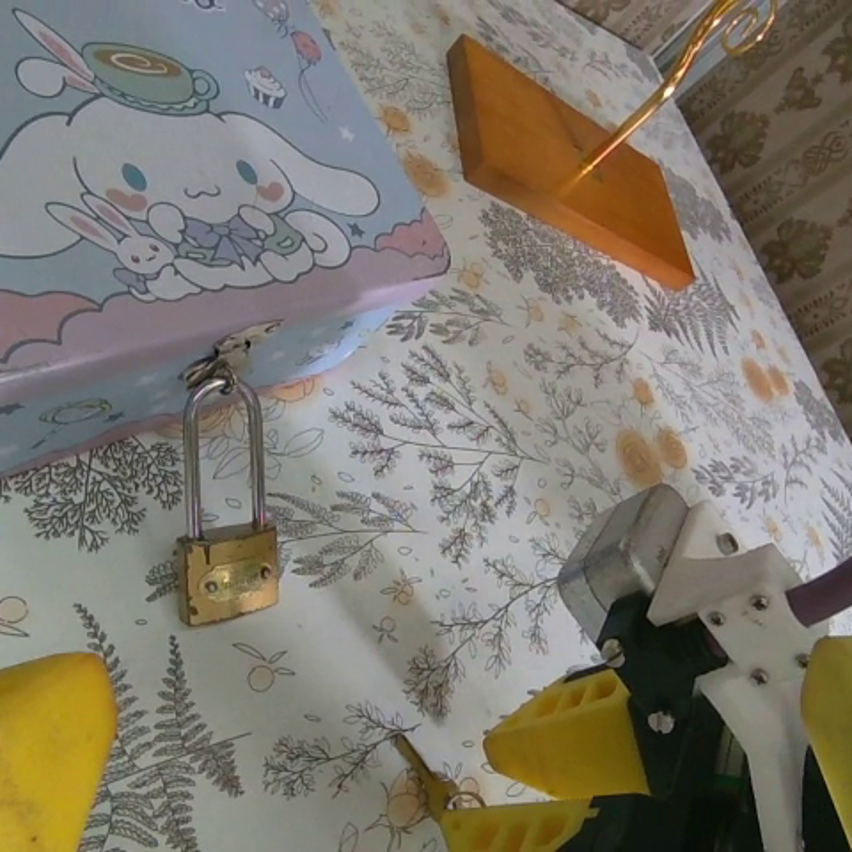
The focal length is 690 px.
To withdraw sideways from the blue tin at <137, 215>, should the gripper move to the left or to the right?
Right.

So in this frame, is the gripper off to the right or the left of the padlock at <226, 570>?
Right.

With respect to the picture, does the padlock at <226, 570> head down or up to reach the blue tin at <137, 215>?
Up.

